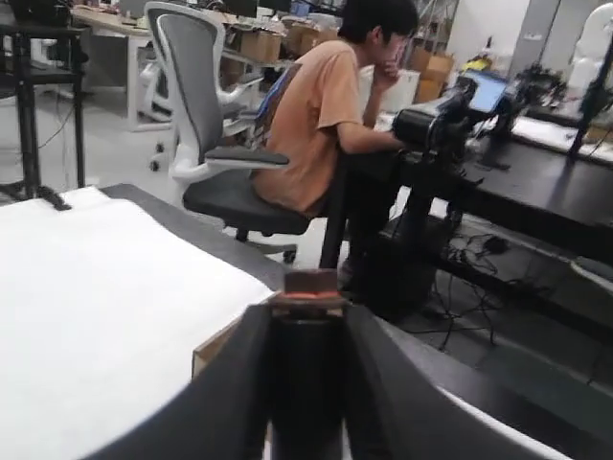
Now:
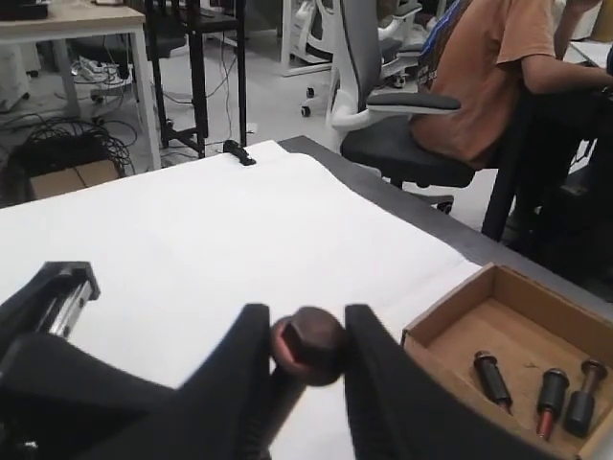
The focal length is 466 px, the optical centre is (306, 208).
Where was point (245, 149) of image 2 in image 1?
[61, 194]
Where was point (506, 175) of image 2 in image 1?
[333, 223]
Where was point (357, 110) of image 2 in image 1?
[197, 164]
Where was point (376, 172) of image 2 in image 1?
[216, 221]
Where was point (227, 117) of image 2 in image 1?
[63, 169]
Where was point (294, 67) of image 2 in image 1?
[142, 124]
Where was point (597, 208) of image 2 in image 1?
[408, 251]
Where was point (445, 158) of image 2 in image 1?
[282, 210]
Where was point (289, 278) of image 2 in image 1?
[94, 315]
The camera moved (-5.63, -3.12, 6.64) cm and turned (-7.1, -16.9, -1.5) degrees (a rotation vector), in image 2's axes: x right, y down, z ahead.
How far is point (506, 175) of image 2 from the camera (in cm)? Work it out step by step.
Same point in image 1: (333, 223)
Lens distortion: small
Without the rotation = (333, 223) rotated by (7.1, 16.9, 1.5) degrees = (479, 166)
Disparity in x = 479 - 506 = -27 px
Pixels from centre = 479 - 306 = 173 px
Depth = (focal length * move right - pixels from centre * move ahead) / disparity = (466 * (-5.63) - 173 * 6.64) / (-27) = (-2623.58 - 1148.72) / (-27) = -3772.3 / (-27) = 139.7 cm
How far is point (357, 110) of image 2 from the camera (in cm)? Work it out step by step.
Same point in image 1: (197, 164)
Lens distortion: small
Without the rotation = (197, 164) rotated by (7.1, 16.9, 1.5) degrees = (338, 105)
Disparity in x = 338 - 357 = -19 px
Pixels from centre = 338 - 306 = 32 px
Depth = (focal length * move right - pixels from centre * move ahead) / disparity = (466 * (-5.63) - 32 * 6.64) / (-19) = (-2623.58 - 212.48) / (-19) = -2836.06 / (-19) = 149.3 cm
